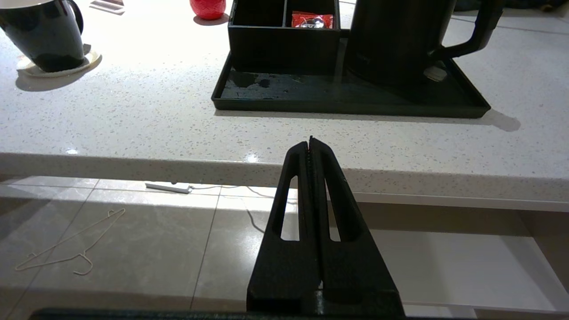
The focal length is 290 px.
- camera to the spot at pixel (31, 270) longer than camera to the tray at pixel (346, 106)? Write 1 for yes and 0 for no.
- 1
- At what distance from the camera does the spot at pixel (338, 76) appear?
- Approximately 16.6 in.
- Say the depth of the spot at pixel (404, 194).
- Approximately 12.4 in.
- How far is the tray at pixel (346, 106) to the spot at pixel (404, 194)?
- Approximately 4.9 in.
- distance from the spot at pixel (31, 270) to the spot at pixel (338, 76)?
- Approximately 49.7 in.
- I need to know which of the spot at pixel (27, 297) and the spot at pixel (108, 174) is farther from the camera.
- The spot at pixel (27, 297).
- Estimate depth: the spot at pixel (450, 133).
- Approximately 12.9 in.
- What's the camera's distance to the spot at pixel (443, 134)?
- Approximately 12.8 in.
